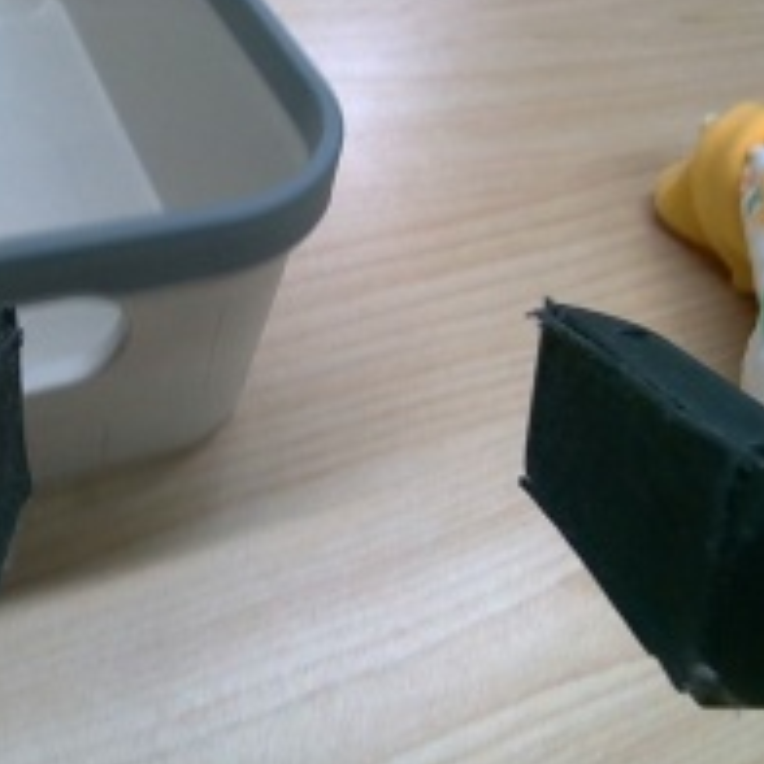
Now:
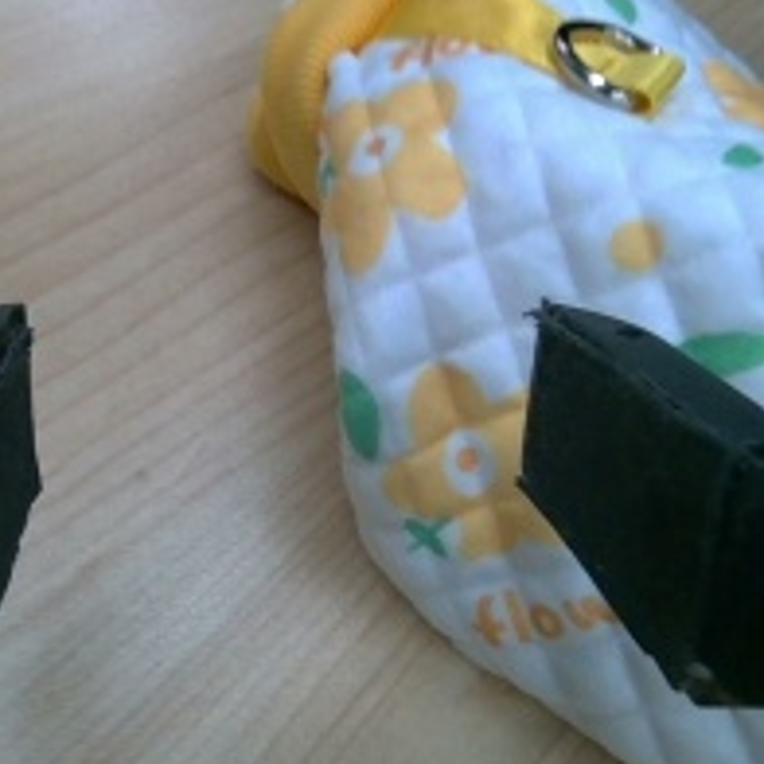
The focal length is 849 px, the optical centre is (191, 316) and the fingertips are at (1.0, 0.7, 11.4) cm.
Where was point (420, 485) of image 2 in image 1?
out of view
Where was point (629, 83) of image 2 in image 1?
out of view
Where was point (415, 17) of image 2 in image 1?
out of view
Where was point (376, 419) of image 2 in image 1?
out of view
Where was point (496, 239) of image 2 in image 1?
out of view
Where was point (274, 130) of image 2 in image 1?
[698, 185]
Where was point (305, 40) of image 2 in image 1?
[732, 136]
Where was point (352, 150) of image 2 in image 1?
out of view
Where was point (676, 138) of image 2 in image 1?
out of view
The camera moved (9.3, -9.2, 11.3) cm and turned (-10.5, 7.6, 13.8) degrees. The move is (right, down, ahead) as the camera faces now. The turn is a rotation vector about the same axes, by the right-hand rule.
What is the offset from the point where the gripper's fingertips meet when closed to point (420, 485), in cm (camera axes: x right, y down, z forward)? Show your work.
Same point in image 1: out of view, so can't triangulate
Depth ≈ 12.6 cm
Right of the camera = (x - centre x) · depth / focal length = (420 - 191) · 12.6 / 849 = 3.4 cm
Down from the camera = (y - centre y) · depth / focal length = (485 - 316) · 12.6 / 849 = 2.5 cm
Offset = (right, down, depth) - fingertips = (3.4, 2.5, 12.6) - (1.0, 0.7, 11.4) = (2.4, 1.8, 1.2) cm
Would the fingertips close on that exact spot? no
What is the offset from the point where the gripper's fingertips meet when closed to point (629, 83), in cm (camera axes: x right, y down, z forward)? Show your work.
Same point in image 1: out of view, so can't triangulate
Depth ≈ 13.0 cm
Right of the camera = (x - centre x) · depth / focal length = (629 - 191) · 13.0 / 849 = 6.7 cm
Down from the camera = (y - centre y) · depth / focal length = (83 - 316) · 13.0 / 849 = -3.6 cm
Offset = (right, down, depth) - fingertips = (6.7, -3.6, 13.0) - (1.0, 0.7, 11.4) = (5.7, -4.3, 1.6) cm
Would the fingertips close on that exact spot? no
